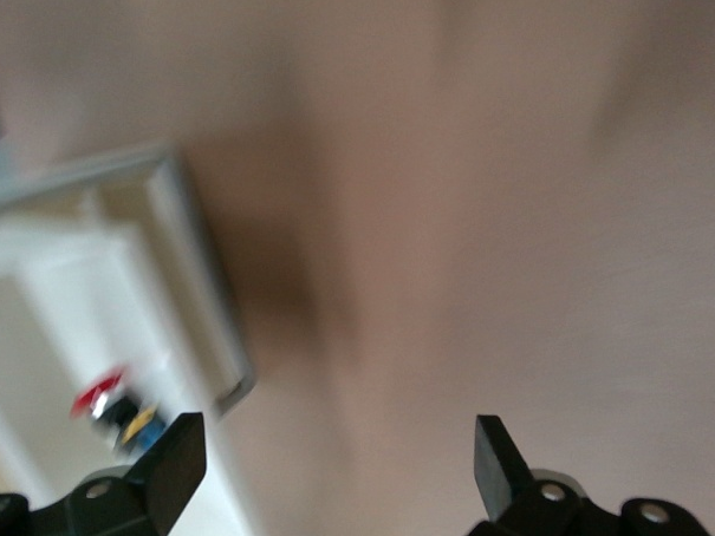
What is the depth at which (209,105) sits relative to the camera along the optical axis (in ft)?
1.26

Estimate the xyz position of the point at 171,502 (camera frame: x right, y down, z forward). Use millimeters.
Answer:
(-52, 65, 128)

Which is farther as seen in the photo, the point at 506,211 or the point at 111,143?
the point at 111,143

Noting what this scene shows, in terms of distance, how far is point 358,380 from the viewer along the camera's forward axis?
419mm

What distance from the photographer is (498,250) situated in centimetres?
28.0

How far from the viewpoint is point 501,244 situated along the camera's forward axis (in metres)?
0.28

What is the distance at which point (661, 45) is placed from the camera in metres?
0.19

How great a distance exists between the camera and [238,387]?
518mm

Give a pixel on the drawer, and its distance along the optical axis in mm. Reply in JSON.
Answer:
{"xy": [182, 233], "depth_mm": 451}

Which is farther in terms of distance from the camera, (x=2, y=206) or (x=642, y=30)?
(x=2, y=206)

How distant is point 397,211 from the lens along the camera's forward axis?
1.030 ft

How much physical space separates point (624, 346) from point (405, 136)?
17.9cm

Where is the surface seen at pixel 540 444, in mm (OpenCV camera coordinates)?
(132, 127, 324)

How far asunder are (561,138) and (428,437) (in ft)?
0.89

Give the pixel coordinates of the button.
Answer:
(112, 400)

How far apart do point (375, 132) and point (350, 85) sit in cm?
3.4

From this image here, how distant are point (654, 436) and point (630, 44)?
220 mm

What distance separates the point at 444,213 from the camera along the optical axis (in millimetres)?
292

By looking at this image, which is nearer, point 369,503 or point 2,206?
point 2,206
